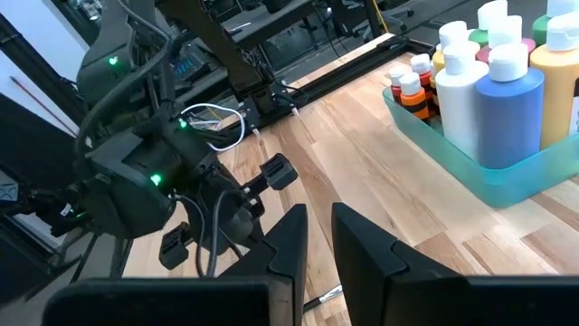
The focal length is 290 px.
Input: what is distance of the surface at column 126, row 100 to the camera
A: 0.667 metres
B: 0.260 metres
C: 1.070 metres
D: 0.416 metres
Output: B
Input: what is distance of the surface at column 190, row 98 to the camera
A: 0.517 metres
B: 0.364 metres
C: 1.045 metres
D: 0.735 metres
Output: C
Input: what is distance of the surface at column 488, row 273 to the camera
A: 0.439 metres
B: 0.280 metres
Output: B
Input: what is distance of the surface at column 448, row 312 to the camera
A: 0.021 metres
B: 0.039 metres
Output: B
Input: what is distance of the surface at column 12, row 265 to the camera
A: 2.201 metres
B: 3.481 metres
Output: A
